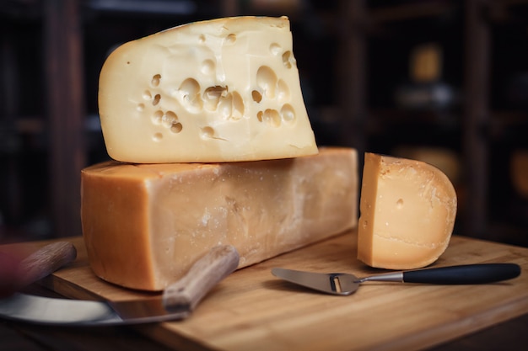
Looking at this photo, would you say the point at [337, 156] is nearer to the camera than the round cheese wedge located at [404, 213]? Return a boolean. False
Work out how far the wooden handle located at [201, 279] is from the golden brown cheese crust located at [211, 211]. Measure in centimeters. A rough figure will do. Straight line: 11 cm.
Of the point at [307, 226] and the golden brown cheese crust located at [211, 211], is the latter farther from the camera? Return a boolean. False
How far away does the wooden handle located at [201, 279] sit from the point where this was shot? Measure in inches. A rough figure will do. Its depth is about 30 in.
